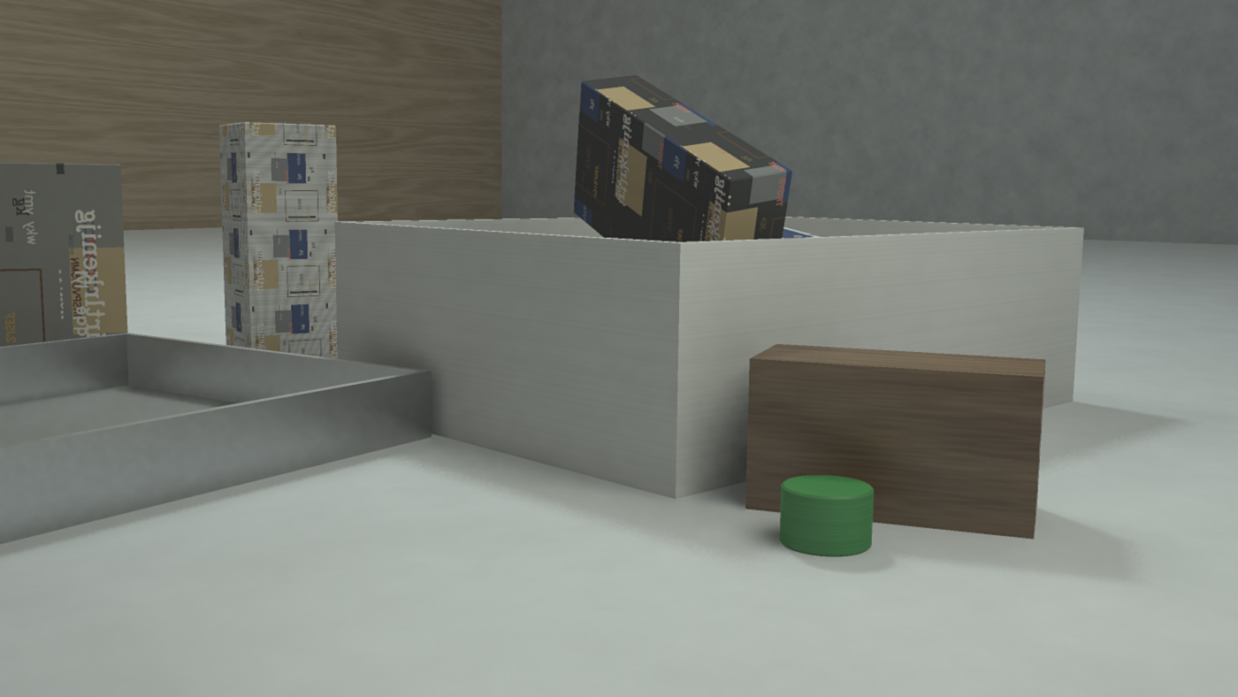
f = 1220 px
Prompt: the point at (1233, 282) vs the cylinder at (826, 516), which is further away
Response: The point at (1233, 282).

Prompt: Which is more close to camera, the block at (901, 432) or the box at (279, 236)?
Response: The block.

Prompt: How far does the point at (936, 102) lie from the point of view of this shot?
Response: 364.2 centimetres.

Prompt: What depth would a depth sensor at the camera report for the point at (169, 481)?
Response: 55.7 centimetres.

